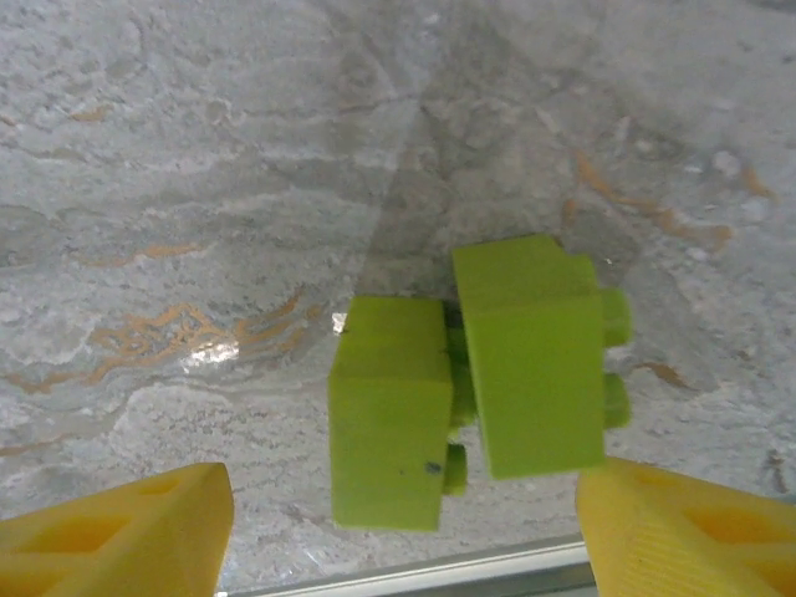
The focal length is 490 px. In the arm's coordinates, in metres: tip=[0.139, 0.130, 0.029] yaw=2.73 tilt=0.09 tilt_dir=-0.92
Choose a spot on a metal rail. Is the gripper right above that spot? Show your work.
Metal rail: at (411, 578)
Spot straight below the gripper: (405, 482)
Gap right in the image ≈ -0.001 m
Gap up in the image ≈ -0.055 m
Image right, in the arm's axes = (cos(yaw), sin(yaw)) = (cos(2.73), sin(2.73)) = (-0.916, 0.400)
Image up, in the arm's axes = (-sin(yaw), cos(yaw)) = (-0.400, -0.916)
Move = gap right × image right + gap up × image up = -0.001 × (-0.916, 0.400) + (-0.055) × (-0.400, -0.916) = (0.023, 0.050) m
New position = tip + move = (0.139, 0.130) + (0.023, 0.050) = (0.162, 0.180) m
Distance to move = √(0.023² + 0.050²) = 0.055 m
Lined up (within 0.02 m)? 0.055 ≥ 0.02, so no
